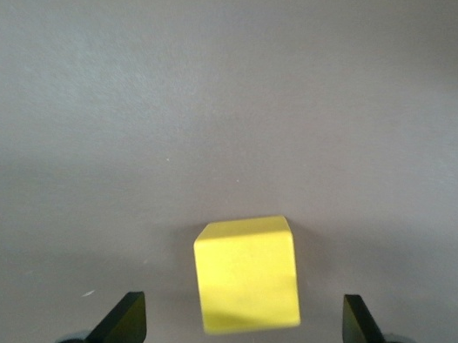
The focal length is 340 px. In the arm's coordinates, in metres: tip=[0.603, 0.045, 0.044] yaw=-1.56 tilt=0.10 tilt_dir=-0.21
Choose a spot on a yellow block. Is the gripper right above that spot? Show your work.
Yellow block: at (245, 257)
Going straight down, the gripper lands at: (247, 298)
Gap right in the picture ≈ -0.002 m
Gap up in the picture ≈ 0.021 m
Picture right, in the arm's axes = (cos(yaw), sin(yaw)) = (cos(-1.56), sin(-1.56)) = (0.011, -1.000)
Picture up, in the arm's axes = (-sin(yaw), cos(yaw)) = (1.000, 0.011)
Move = gap right × picture right + gap up × picture up = -0.002 × (0.011, -1.000) + 0.021 × (1.000, 0.011) = (0.021, 0.002) m
New position = tip + move = (0.603, 0.045) + (0.021, 0.002) = (0.624, 0.047) m
Length of the move = √(0.021² + 0.002²) = 0.021 m
Lined up (within 0.02 m)? 0.021 ≥ 0.02, so no
